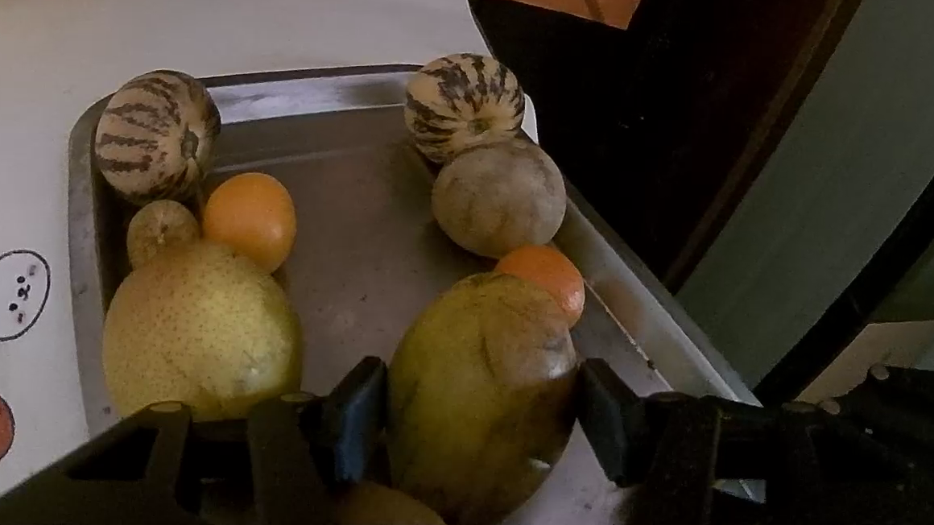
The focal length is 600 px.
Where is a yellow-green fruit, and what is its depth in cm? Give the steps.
Pixel: (484, 368)
Endpoints: (389, 398), (570, 400)
Span in the image = sqrt((570 - 389)^2 + (400 - 398)^2) = 181 px
True span: about 4.4 cm
Distance from the camera = focal length * true span / span in the image = 600 * 4.4 / 181 = 14.6 cm
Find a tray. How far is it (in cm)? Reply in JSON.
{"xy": [372, 255], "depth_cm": 22.5}
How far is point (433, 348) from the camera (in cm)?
14.1
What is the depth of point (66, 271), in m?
0.171
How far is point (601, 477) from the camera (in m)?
0.179
